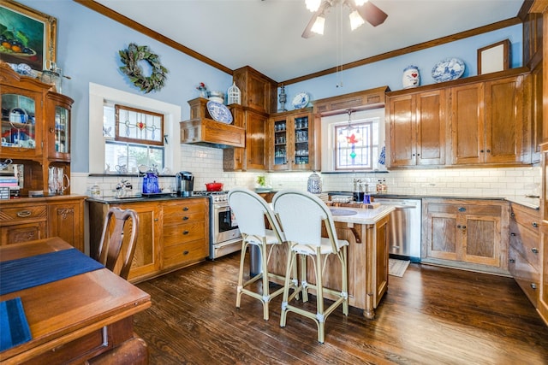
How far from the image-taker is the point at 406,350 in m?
1.72

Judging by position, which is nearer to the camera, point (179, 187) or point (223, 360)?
point (223, 360)

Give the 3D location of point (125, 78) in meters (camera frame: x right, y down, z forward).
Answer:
(-1.94, -1.37, 3.32)

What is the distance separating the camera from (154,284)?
112 inches

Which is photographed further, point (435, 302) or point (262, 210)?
point (435, 302)

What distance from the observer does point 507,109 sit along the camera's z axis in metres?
3.14

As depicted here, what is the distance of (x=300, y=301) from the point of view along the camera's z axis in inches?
94.9

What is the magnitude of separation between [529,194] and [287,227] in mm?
3362

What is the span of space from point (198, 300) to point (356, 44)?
4.07 meters

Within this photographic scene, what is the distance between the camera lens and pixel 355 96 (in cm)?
412

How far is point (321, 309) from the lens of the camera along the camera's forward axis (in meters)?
1.83

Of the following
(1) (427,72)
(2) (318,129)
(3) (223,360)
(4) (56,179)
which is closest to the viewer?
(3) (223,360)

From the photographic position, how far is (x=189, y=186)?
3.65 metres

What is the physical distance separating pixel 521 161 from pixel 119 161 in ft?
16.6

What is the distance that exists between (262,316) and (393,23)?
3832 millimetres

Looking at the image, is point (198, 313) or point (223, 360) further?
point (198, 313)

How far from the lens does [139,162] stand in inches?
143

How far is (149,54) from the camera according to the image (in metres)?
3.49

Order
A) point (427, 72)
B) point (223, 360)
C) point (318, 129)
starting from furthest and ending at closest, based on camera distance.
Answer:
point (318, 129) > point (427, 72) > point (223, 360)

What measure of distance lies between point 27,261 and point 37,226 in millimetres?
1468

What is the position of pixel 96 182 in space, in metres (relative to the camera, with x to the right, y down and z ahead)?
(-2.15, 0.00, 3.07)

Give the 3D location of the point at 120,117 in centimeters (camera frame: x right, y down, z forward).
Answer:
(-205, -87, 339)

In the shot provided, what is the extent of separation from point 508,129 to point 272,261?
3.29m
